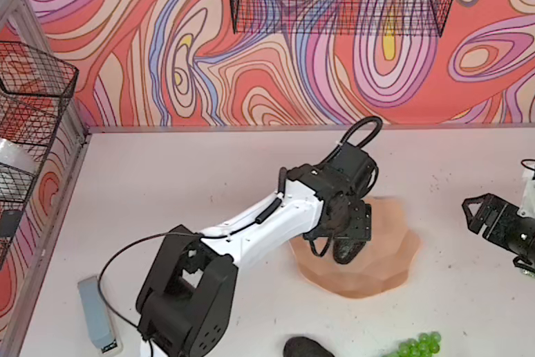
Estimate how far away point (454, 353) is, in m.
0.89
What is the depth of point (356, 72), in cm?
116.9
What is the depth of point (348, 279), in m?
0.96
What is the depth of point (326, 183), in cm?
69.9
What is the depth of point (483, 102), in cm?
123.9
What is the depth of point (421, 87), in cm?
120.9
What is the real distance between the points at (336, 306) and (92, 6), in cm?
76.4
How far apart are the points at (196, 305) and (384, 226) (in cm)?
57.2
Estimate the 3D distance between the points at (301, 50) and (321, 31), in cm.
6.3
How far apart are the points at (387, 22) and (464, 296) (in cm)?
58.2
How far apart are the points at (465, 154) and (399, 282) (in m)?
0.44
